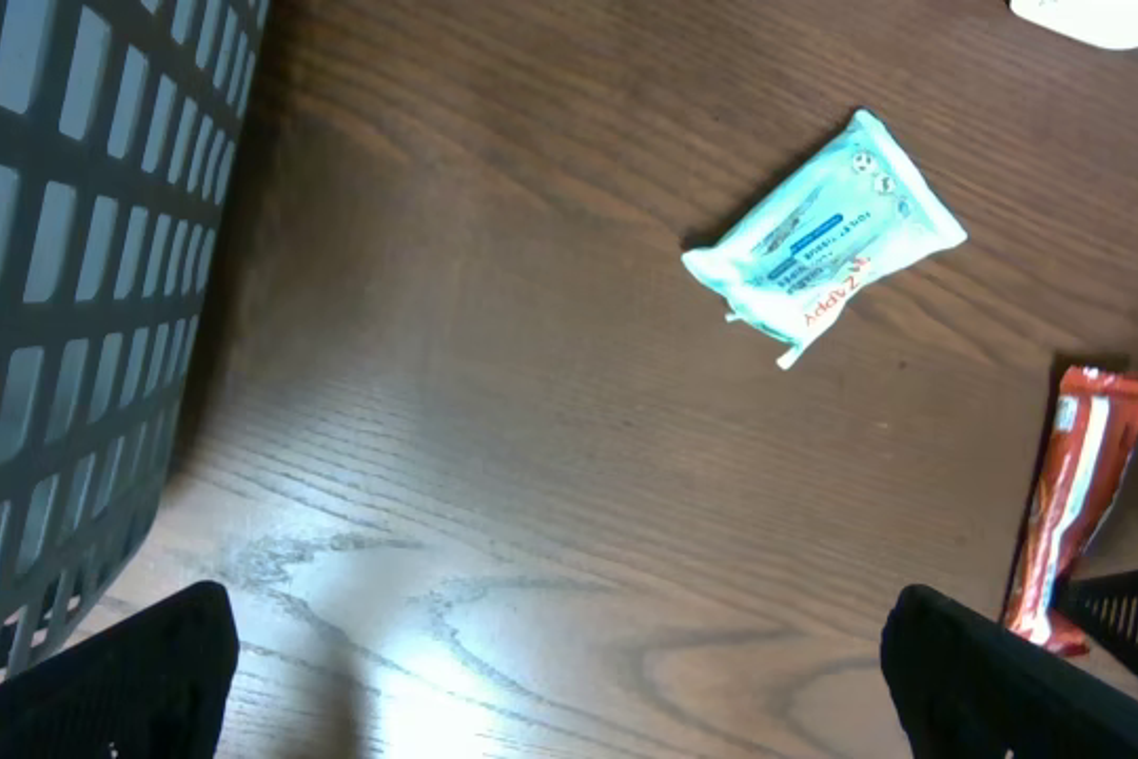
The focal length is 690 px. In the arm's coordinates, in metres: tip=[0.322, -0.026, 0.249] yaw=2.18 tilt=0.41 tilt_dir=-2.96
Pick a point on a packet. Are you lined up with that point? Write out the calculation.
Packet: pixel (852, 220)
Going straight down, the gripper lands at: (463, 403)
Error right in the image ~ 0.190 m
Error up in the image ~ 0.093 m
Image right, in the arm's axes = (cos(yaw), sin(yaw)) = (cos(2.18), sin(2.18)) = (-0.572, 0.820)
Image up, in the arm's axes = (-sin(yaw), cos(yaw)) = (-0.820, -0.572)
Move = error right * image right + error up * image up = 0.190 * (-0.572, 0.820) + 0.093 * (-0.820, -0.572) = (-0.185, 0.103) m
Target = tip + move = (0.322, -0.026) + (-0.185, 0.103) = (0.137, 0.077) m
Length of the move = sqrt((-0.185)**2 + 0.103**2) = 0.212 m
Lined up (within 0.02 m)? 0.212 >= 0.02, so no
